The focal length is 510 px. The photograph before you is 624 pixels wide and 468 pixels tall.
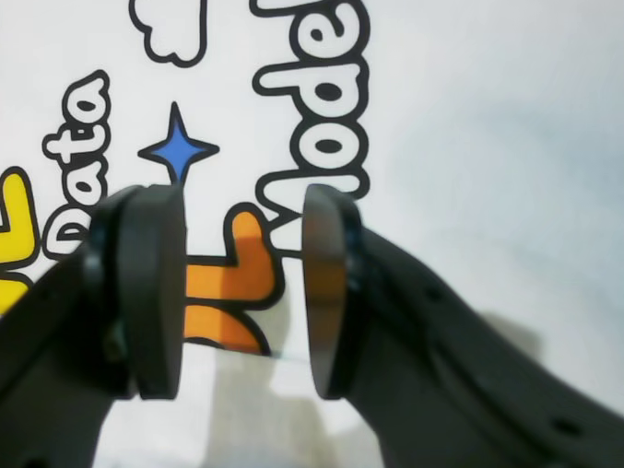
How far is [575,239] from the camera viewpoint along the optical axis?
5.04 inches

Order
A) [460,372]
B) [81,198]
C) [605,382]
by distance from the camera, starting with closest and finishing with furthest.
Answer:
[460,372]
[605,382]
[81,198]

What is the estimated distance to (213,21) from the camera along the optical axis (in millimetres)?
157

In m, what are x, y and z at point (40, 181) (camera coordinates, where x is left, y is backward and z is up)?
(0.100, -0.177, 0.019)

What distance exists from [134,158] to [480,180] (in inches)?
4.21

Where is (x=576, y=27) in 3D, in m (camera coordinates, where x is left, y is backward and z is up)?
(-0.064, -0.129, 0.050)

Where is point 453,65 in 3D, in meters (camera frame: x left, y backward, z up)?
(-0.036, -0.137, 0.044)

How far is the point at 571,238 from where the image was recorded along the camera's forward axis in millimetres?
128

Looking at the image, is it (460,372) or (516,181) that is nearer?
(460,372)

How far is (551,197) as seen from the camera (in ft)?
0.43

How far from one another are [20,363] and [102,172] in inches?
4.59

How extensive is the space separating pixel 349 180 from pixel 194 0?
0.08 metres

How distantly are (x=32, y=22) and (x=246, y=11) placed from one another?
0.09 m

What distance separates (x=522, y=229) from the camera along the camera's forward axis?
13.1cm

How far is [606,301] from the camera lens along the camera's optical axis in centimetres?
12.6

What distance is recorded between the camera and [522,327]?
12.9 cm

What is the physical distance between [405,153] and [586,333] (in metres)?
0.06

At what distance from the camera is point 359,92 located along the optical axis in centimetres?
14.3

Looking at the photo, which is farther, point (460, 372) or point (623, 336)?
point (623, 336)

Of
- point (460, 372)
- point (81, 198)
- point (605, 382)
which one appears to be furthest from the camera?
point (81, 198)

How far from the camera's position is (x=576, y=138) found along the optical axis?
0.423 ft

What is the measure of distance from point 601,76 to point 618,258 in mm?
44
